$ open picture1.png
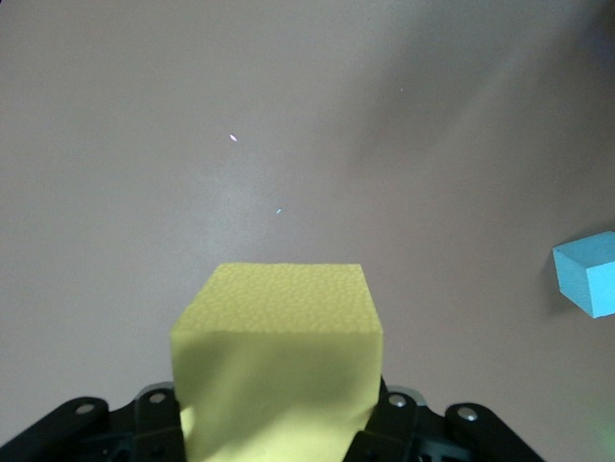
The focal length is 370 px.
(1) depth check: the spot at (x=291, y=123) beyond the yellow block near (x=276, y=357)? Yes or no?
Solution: yes
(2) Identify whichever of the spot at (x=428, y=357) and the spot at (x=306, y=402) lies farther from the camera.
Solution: spot at (x=428, y=357)
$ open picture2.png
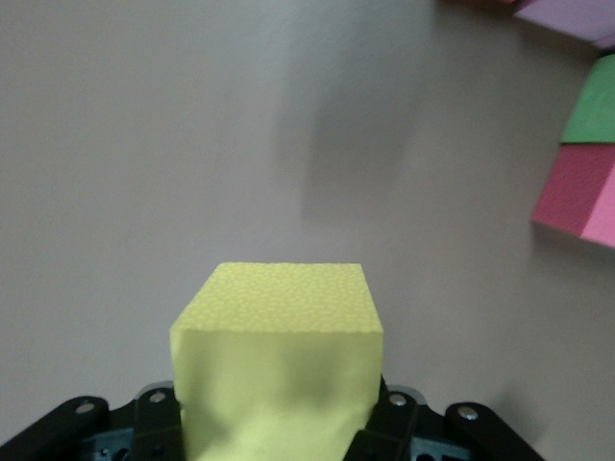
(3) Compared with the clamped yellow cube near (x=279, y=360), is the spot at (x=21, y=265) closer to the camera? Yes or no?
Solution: no
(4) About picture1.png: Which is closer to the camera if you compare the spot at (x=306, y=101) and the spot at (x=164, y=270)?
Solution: spot at (x=306, y=101)
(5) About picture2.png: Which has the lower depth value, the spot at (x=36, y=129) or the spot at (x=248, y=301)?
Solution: spot at (x=248, y=301)
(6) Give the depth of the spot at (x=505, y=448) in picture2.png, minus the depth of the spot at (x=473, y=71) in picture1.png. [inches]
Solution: -10.5
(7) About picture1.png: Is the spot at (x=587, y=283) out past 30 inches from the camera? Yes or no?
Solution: no
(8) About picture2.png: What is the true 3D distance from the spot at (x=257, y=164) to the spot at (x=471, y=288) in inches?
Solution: 7.8
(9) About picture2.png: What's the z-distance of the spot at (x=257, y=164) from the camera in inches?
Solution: 11.1
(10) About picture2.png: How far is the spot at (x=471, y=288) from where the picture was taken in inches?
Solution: 11.9
